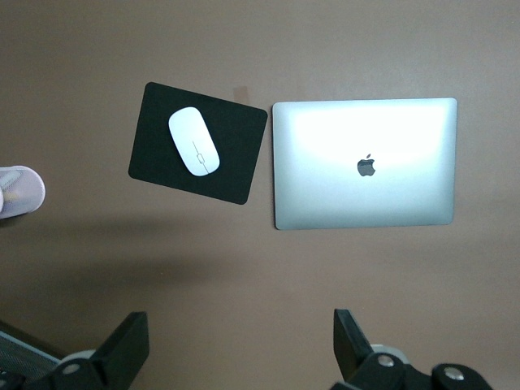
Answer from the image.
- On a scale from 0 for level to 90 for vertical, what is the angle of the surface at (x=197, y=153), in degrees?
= 8
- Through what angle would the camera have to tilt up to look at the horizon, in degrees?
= 84
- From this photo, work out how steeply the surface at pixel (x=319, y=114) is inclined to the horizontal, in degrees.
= 1
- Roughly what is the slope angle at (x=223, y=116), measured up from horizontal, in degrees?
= 1
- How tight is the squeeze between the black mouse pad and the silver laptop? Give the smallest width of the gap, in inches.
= 0.4
